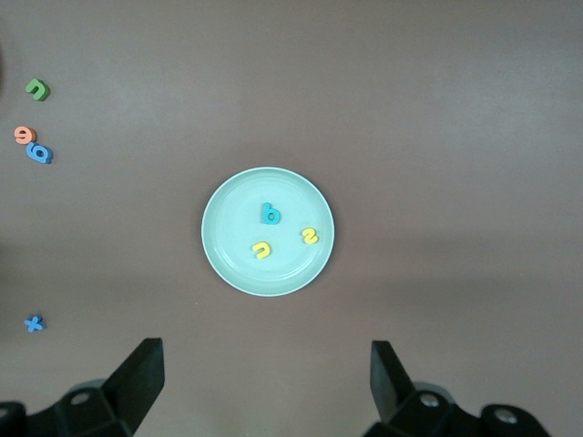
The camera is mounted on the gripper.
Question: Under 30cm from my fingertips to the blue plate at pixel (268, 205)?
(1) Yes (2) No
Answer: 2

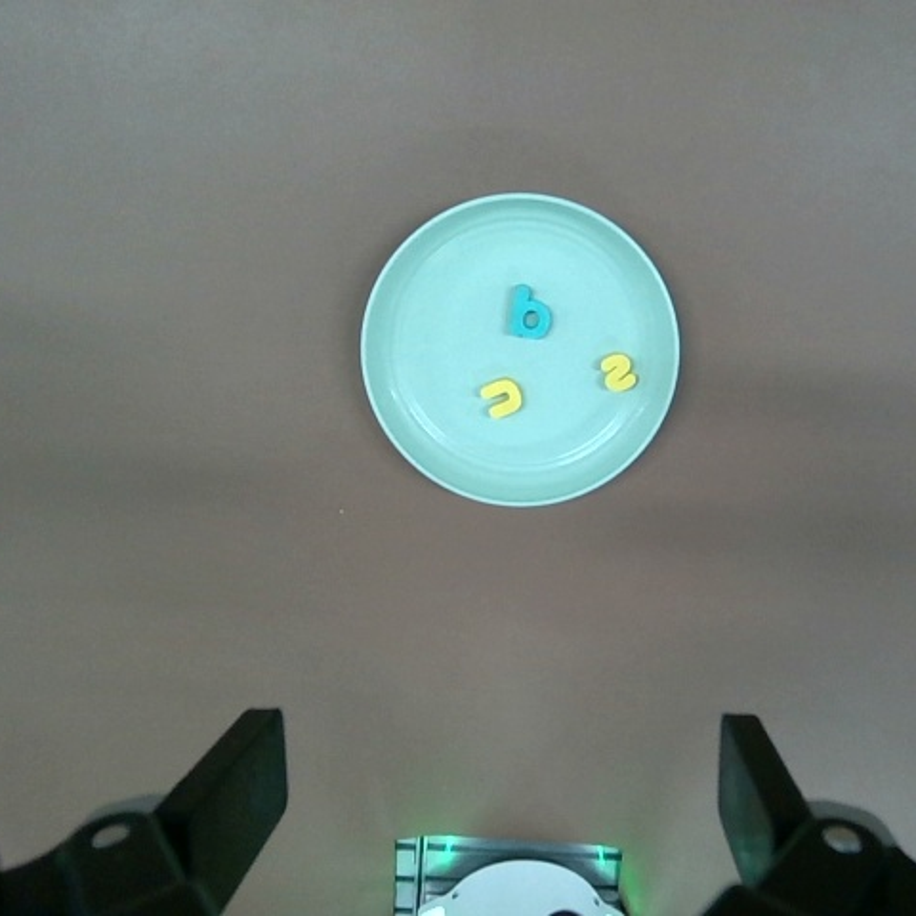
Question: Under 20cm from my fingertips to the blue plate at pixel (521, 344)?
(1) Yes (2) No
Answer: 2

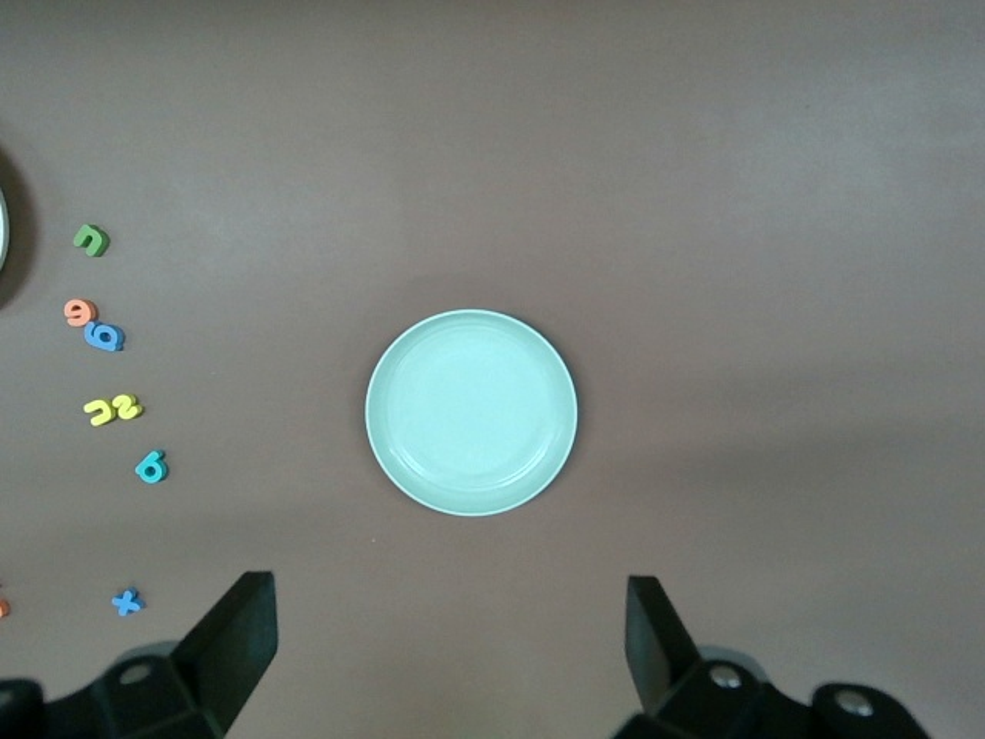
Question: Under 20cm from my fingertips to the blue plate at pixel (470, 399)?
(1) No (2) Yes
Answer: 1

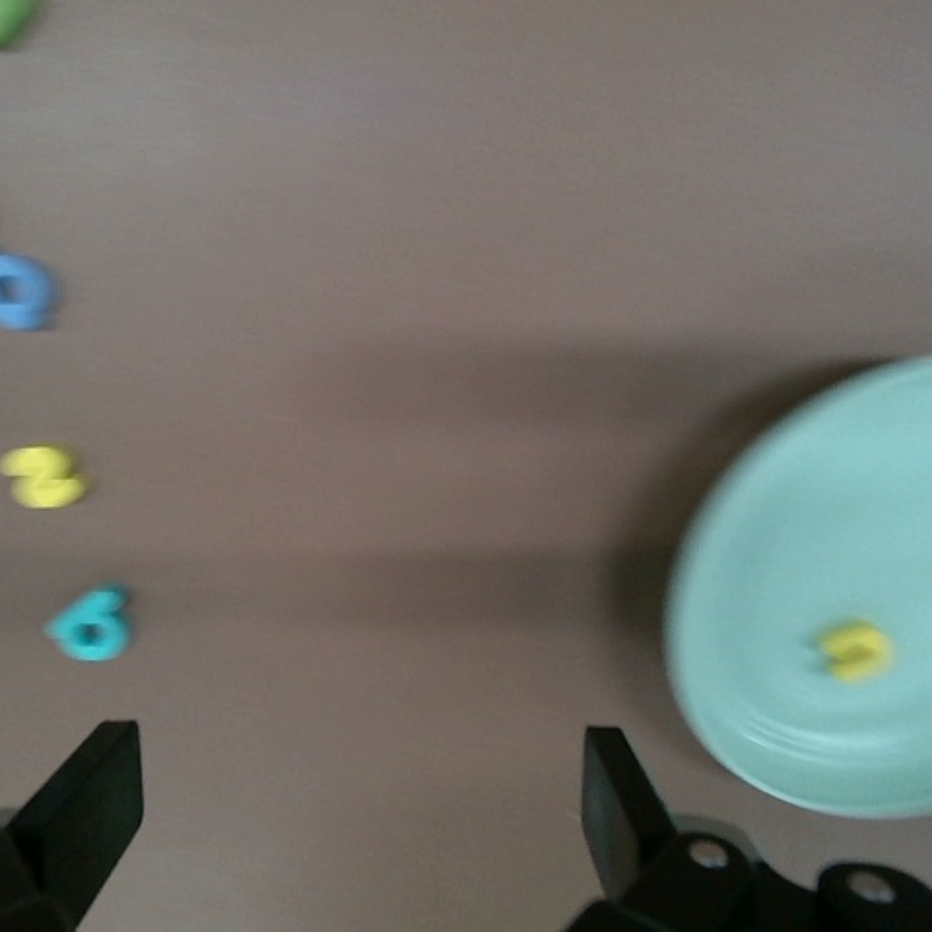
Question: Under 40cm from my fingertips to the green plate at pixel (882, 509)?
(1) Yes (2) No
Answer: 1

